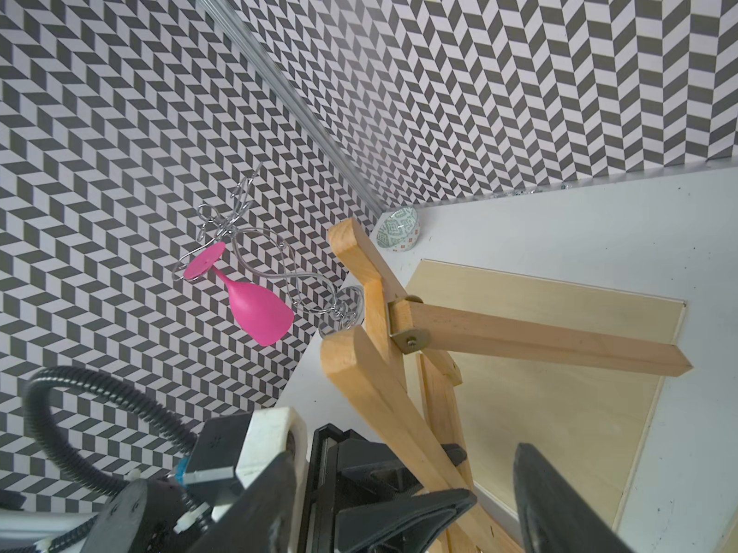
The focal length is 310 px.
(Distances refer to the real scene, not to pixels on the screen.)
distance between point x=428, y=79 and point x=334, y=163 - 37 centimetres.
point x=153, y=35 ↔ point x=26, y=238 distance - 40 centimetres.
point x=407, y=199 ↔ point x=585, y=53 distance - 48 centimetres.
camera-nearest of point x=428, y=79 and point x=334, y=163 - Point x=428, y=79.
